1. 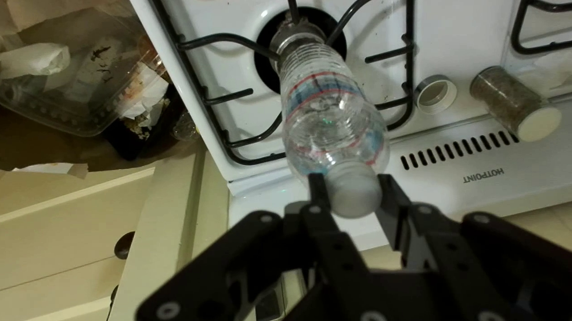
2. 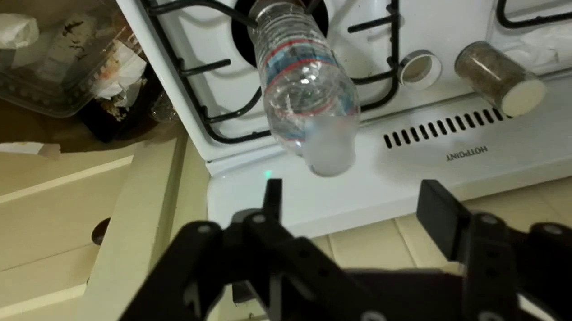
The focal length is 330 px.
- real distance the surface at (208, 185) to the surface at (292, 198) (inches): 4.5
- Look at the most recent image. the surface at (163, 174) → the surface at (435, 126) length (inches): 16.9
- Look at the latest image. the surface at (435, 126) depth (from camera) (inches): 15.4
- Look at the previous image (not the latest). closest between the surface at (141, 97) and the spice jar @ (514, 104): spice jar @ (514, 104)
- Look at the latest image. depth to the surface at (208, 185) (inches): 16.8
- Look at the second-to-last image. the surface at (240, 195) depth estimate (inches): 17.5
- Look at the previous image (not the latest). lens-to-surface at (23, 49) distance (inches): 16.2
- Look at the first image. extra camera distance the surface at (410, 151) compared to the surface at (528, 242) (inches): 12.0
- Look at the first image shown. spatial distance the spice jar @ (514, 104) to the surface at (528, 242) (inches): 11.0
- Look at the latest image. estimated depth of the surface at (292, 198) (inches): 15.3
